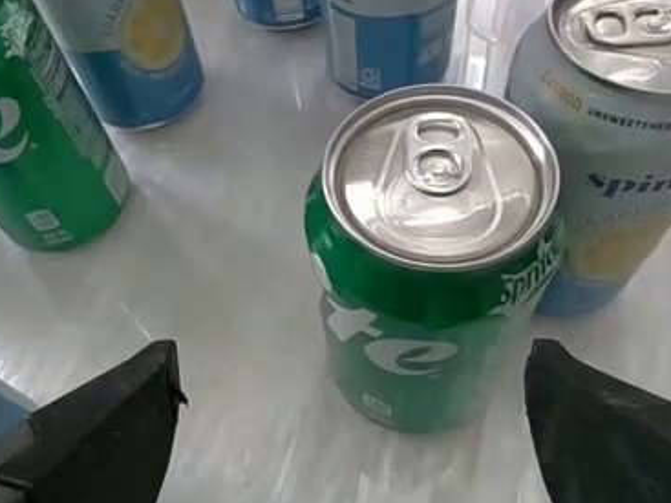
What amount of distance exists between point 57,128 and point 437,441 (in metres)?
0.195

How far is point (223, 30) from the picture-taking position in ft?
1.204

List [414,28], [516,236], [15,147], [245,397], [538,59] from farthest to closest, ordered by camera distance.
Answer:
[414,28] → [245,397] → [15,147] → [538,59] → [516,236]

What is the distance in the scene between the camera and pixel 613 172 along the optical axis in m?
0.167

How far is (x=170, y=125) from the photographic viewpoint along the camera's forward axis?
1.077 feet

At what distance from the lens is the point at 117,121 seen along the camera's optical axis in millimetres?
316

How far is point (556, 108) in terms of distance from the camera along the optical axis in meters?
0.165

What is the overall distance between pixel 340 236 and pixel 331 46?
0.193 metres

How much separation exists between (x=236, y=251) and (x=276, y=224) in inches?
0.95

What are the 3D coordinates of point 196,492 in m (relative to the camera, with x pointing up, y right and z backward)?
(-0.095, -0.055, -0.228)

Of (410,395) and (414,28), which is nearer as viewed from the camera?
(410,395)

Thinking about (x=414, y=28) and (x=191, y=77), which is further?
(x=191, y=77)

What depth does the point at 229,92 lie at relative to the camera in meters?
0.339

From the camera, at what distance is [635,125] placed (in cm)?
15.6

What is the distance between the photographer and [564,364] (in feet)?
0.315

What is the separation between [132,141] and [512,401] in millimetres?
235

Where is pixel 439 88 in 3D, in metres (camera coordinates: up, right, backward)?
(0.042, 0.027, -0.157)

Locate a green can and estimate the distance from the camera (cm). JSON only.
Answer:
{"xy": [437, 249], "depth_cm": 13.5}
